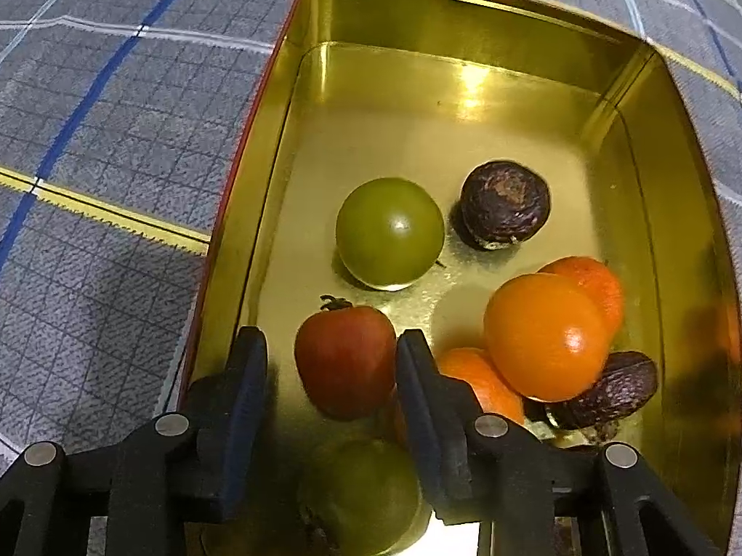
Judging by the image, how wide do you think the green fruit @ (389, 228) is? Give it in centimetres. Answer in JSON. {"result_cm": 3.5}
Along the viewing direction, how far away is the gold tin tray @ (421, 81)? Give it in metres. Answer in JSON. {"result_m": 0.203}
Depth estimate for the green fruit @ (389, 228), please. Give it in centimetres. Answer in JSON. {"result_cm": 13.6}
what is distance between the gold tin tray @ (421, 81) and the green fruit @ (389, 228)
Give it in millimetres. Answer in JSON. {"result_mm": 100}
